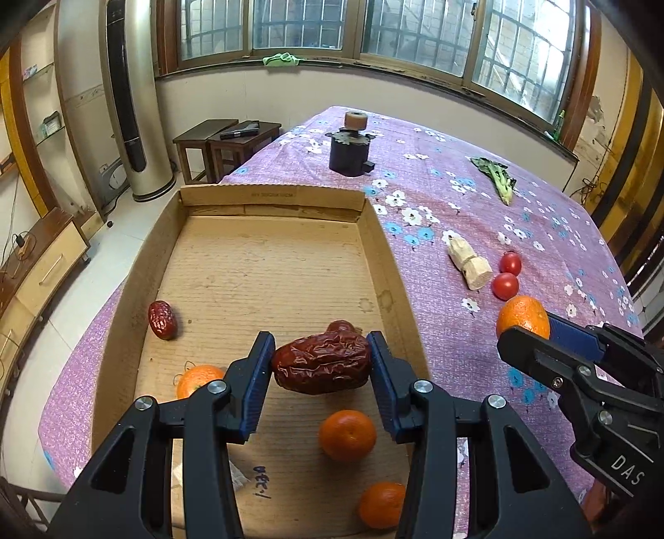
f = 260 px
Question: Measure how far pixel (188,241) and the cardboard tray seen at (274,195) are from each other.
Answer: 9.9 centimetres

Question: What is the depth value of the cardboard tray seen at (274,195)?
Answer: 25.1 centimetres

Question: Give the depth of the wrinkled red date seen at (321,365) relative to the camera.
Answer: 9.9 centimetres

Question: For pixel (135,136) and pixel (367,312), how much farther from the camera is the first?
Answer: 94.2 centimetres

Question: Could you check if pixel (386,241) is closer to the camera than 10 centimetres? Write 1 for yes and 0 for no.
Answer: 0

